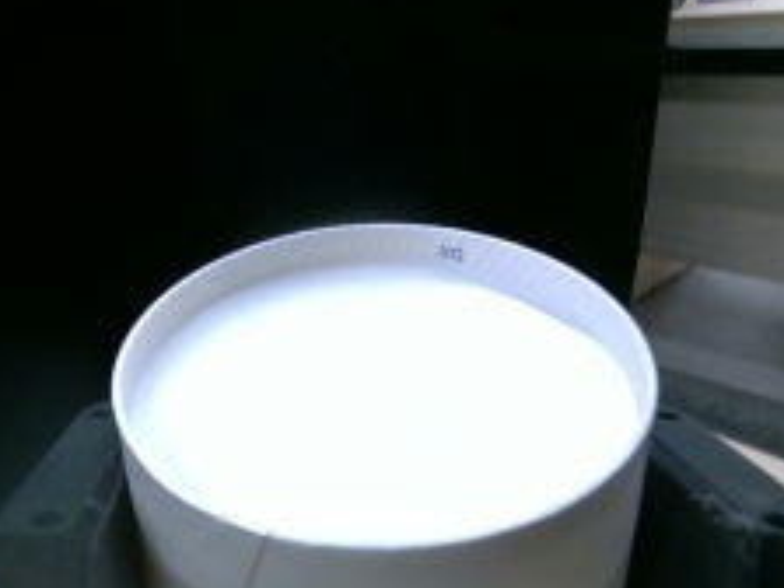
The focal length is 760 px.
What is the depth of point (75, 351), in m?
0.72
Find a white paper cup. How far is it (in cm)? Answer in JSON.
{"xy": [386, 383], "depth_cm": 8.1}
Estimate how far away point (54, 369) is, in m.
0.71
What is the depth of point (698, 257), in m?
1.64
